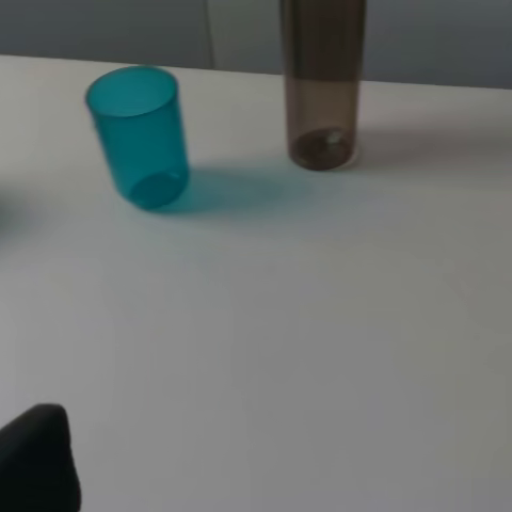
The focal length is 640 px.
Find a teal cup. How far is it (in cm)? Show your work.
Location: (141, 134)
Endpoints: (123, 68), (170, 203)
Span in the image = sqrt((170 - 123)**2 + (203 - 68)**2) = 143 px
Physical span ~ 11.4 cm
Distance = focal length * physical span / span in the image = 640 * 11.4 / 143 = 51.0 cm
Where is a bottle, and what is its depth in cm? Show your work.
Location: (322, 86)
Endpoints: (285, 85), (358, 85)
Span in the image = 358 - 285 = 73 px
Physical span ~ 6.0 cm
Distance = focal length * physical span / span in the image = 640 * 6.0 / 73 = 52.6 cm
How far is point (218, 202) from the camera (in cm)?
55.2
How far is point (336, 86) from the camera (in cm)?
51.4
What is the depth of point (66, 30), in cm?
84.3
